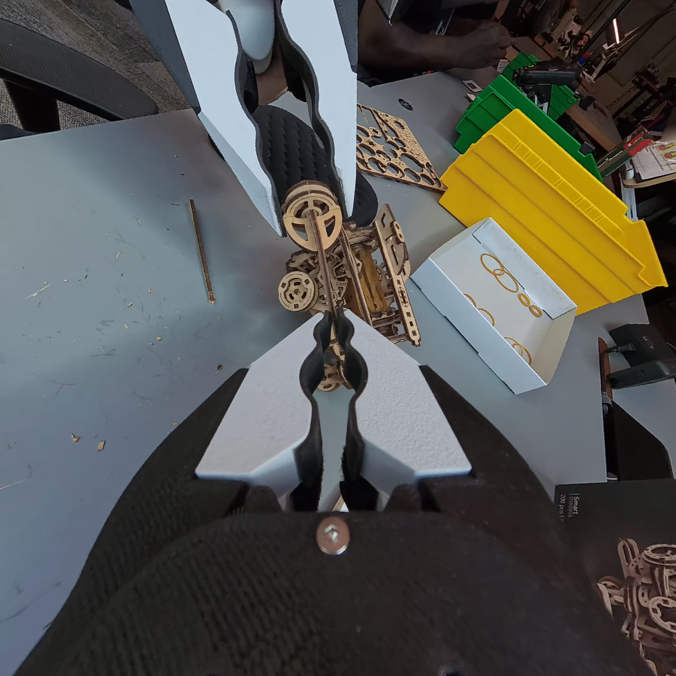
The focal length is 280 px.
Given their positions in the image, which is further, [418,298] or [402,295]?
[418,298]

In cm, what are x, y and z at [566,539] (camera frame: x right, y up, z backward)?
(4.3, -3.8, -5.3)

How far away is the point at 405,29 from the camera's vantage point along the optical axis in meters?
0.72

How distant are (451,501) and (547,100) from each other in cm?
128.1

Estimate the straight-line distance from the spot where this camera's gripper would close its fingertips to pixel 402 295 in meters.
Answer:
0.05

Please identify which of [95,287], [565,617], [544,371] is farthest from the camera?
[544,371]

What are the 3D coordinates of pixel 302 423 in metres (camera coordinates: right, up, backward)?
(-0.009, -0.023, -0.076)

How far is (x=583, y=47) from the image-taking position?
2970mm

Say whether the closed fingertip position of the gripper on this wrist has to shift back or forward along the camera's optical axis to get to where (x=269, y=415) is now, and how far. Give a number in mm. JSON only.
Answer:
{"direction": "back", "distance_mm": 75}

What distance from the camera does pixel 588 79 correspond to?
267.7cm

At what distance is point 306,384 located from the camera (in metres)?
0.09

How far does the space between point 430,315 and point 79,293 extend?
0.938 feet

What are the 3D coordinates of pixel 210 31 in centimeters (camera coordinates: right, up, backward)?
(-5.5, 13.4, -12.4)

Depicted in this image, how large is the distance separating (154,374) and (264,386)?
0.398 feet

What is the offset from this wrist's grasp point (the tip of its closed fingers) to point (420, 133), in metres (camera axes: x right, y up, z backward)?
(0.158, 0.373, -0.382)

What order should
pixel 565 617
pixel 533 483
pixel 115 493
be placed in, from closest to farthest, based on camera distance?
pixel 565 617 → pixel 533 483 → pixel 115 493

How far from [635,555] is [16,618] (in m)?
0.33

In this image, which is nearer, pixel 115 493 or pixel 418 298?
pixel 115 493

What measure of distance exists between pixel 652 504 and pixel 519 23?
370.2 cm

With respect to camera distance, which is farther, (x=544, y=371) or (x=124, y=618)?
(x=544, y=371)

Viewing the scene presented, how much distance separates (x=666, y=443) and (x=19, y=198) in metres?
0.71

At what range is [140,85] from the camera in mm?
1276

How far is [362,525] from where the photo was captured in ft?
0.17

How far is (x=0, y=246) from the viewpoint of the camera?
0.552 feet

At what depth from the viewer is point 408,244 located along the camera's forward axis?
0.34 m

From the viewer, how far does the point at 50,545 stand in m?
0.12

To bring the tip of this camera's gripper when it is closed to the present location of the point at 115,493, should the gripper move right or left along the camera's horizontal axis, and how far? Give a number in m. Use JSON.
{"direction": "left", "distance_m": 0.109}
